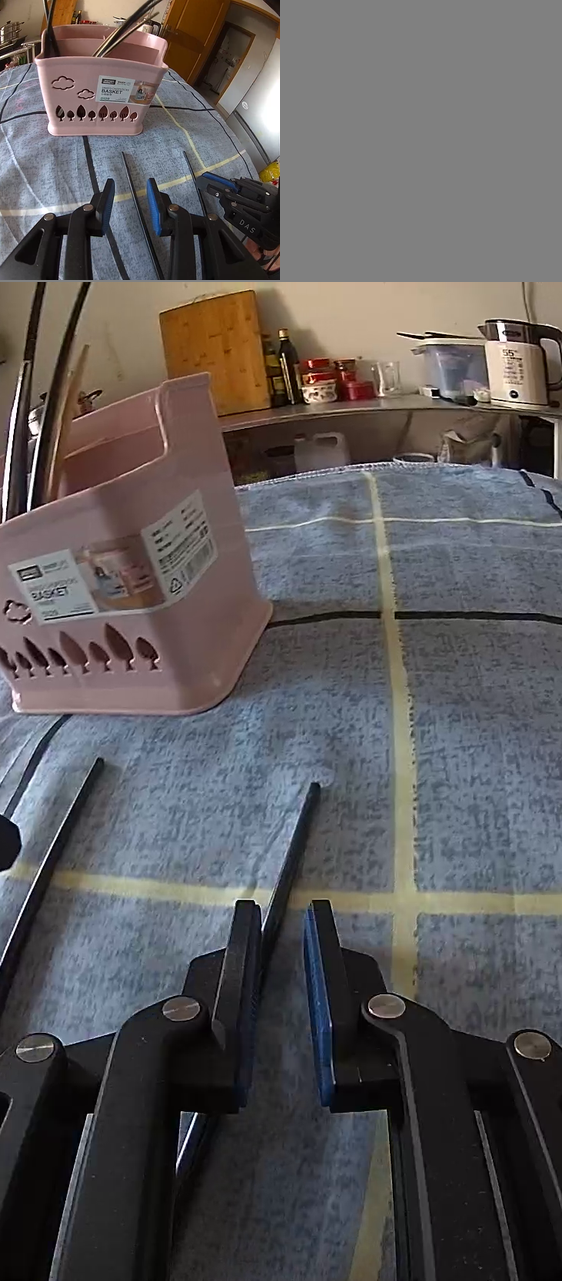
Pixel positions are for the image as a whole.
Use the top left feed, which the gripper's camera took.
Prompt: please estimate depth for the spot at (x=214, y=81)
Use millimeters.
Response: around 3081 mm

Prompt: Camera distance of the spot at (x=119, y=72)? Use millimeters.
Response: around 119 mm

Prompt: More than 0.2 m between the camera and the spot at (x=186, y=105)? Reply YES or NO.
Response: YES

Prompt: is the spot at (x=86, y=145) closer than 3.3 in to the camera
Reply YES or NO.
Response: NO

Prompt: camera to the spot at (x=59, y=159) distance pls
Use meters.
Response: around 0.135 m

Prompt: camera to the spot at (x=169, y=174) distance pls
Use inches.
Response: around 6.8 in

